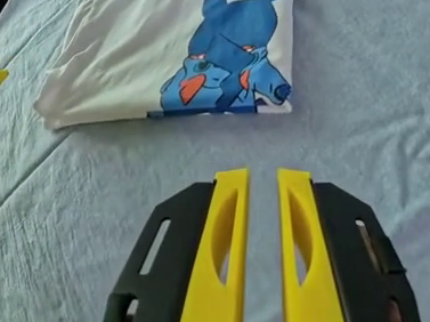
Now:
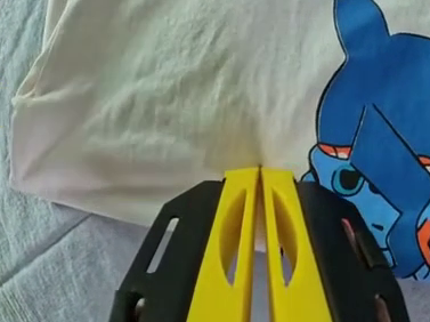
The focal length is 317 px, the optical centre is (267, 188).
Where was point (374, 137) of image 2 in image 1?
[217, 47]
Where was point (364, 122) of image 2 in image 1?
[212, 42]
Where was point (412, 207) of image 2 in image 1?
[238, 70]
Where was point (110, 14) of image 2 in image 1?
[98, 30]
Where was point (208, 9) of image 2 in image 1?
[143, 19]
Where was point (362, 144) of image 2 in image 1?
[211, 52]
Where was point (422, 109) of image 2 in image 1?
[243, 27]
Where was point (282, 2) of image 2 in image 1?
[178, 8]
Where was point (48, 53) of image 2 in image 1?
[64, 50]
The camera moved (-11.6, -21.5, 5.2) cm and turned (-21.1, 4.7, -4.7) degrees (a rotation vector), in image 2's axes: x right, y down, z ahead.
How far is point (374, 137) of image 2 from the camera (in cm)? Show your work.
Match in image 1: (217, 47)
Lens distortion: too large to triangulate
Estimated depth ≈ 17.2 cm
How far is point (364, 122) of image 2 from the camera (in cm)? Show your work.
Match in image 1: (212, 42)
Lens distortion: too large to triangulate
Estimated depth ≈ 17.3 cm
